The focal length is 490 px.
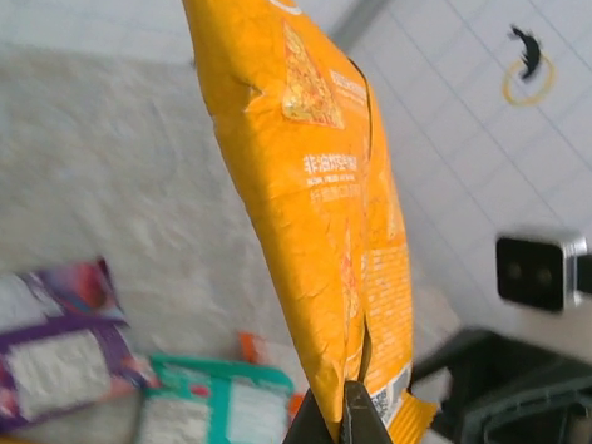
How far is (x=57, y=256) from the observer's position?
44.6 centimetres

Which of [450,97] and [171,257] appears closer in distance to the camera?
[171,257]

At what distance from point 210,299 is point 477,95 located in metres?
0.547

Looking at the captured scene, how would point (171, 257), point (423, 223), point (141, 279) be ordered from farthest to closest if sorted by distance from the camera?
point (423, 223) → point (171, 257) → point (141, 279)

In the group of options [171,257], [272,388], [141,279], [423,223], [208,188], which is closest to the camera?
[272,388]

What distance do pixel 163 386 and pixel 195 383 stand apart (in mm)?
26

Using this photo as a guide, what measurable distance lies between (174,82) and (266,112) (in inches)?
26.34

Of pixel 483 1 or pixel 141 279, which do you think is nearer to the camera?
pixel 141 279

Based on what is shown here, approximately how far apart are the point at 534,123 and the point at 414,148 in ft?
0.676

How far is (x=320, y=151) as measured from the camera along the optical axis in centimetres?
9.4

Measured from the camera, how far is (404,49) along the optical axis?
0.854m

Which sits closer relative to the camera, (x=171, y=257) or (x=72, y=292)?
(x=72, y=292)

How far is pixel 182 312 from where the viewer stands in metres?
0.485

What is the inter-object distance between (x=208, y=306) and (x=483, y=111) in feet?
1.788

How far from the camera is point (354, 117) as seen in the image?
111mm

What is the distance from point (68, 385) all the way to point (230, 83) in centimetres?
33.8

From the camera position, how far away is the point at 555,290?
24.7 cm

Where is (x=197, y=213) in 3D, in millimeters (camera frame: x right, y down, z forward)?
(-113, -9, 578)

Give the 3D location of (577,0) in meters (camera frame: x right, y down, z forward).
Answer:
(0.398, -0.313, 0.674)

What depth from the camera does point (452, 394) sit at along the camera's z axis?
260mm

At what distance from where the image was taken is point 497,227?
78.7 centimetres

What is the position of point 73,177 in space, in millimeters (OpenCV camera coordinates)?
(-222, -44, 507)

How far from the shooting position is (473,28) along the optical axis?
0.773 metres
